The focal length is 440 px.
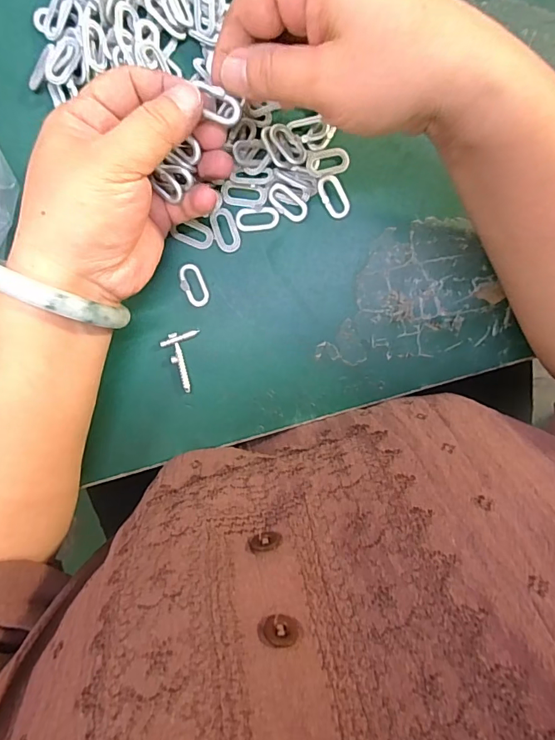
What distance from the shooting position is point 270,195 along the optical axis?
0.871 ft

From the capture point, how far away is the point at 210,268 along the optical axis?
272 millimetres

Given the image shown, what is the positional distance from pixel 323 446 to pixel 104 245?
147 millimetres

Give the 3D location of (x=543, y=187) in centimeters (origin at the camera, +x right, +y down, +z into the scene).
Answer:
(11.6, -7.9, 19.2)

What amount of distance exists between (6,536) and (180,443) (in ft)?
0.335

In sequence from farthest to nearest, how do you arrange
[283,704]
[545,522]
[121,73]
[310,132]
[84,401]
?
1. [310,132]
2. [84,401]
3. [121,73]
4. [545,522]
5. [283,704]

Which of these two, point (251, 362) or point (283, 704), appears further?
point (251, 362)

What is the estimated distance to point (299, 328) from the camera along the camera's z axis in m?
0.280

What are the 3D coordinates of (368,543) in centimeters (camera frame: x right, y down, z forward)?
(3.7, 7.1, 18.1)

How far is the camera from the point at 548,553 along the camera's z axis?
160mm

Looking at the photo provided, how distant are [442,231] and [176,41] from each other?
0.634 ft

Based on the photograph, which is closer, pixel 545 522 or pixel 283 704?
pixel 283 704

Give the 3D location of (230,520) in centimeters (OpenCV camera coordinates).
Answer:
(-2.2, 7.0, 20.4)

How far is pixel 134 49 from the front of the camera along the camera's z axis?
24.2cm

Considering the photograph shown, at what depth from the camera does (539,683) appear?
0.135 meters

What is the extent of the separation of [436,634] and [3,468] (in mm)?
202

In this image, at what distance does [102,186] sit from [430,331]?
0.667ft

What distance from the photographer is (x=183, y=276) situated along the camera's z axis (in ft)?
0.888

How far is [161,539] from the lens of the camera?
7.92 inches

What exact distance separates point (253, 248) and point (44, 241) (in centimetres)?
12.1

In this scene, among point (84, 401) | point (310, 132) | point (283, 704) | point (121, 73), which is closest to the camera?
point (283, 704)

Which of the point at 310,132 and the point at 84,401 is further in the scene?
the point at 310,132

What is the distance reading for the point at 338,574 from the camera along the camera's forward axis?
0.586 feet
